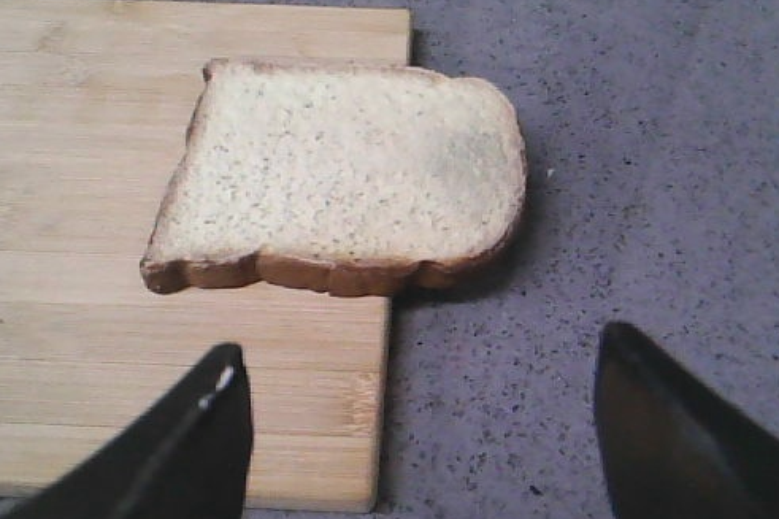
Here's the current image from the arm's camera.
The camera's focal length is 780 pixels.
Operator: Along the direction of approach, how far does the bread lie ahead of the tips? Round it.
Robot: 0.19 meters.
Operator: Is the robot's tool lined up with the bread, allowing 0.03 meters of error? Answer yes or no.
Robot: No.
